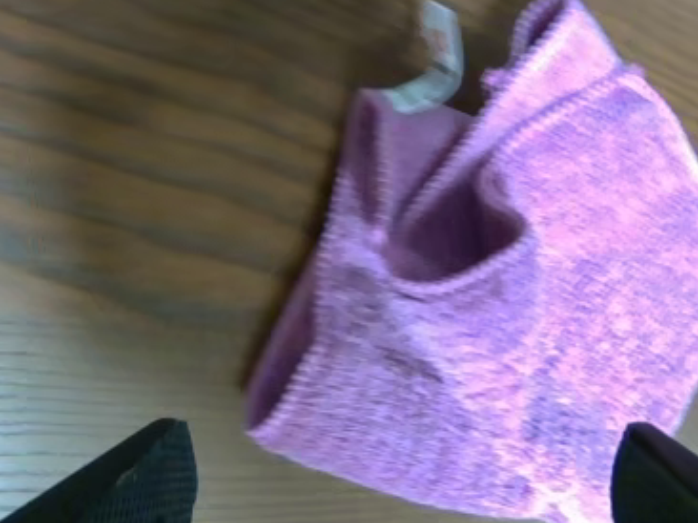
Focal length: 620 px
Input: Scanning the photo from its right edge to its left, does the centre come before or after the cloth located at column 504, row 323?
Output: After
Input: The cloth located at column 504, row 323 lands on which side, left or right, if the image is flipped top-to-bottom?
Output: Right
